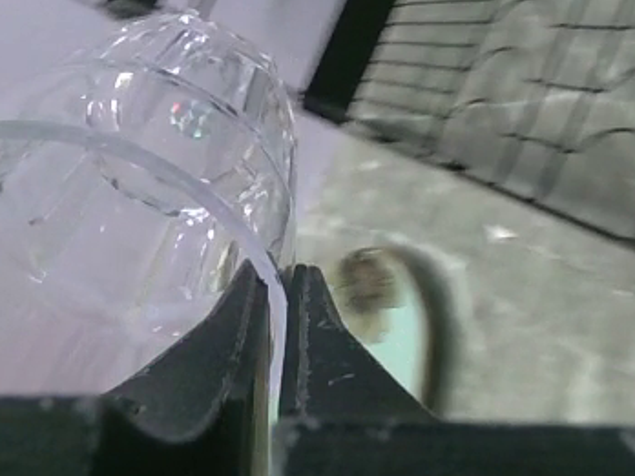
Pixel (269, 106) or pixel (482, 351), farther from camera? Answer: Pixel (482, 351).
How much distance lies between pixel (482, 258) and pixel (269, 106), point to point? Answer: 0.297 metres.
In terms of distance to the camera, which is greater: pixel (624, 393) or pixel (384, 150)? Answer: Pixel (384, 150).
